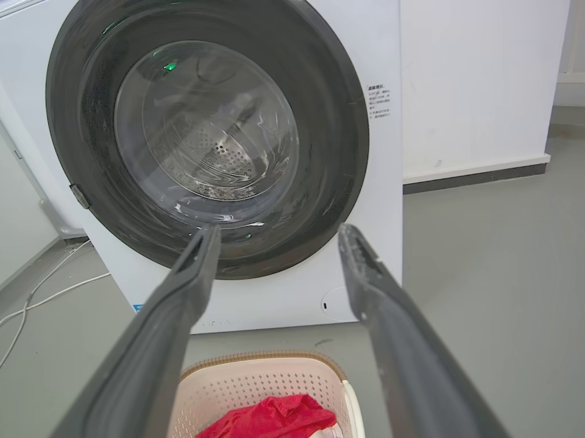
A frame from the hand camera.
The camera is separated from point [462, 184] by 1.209 m.
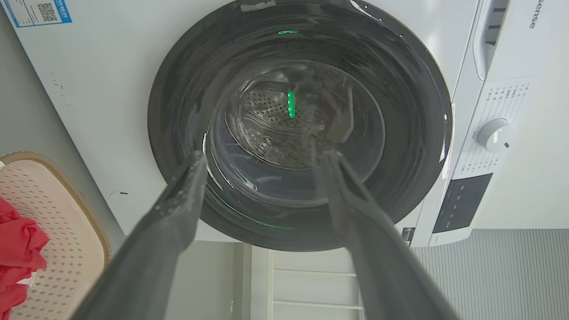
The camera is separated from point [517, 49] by 0.438 m.
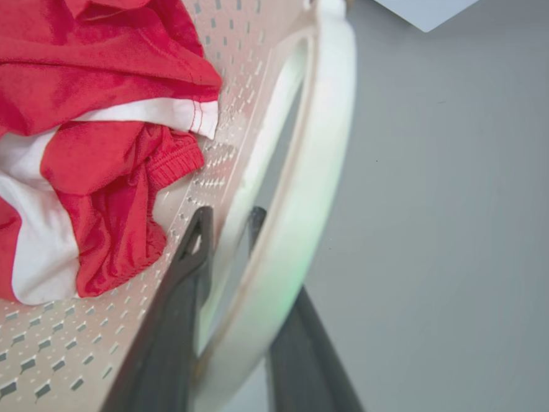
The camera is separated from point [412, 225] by 0.497 m.
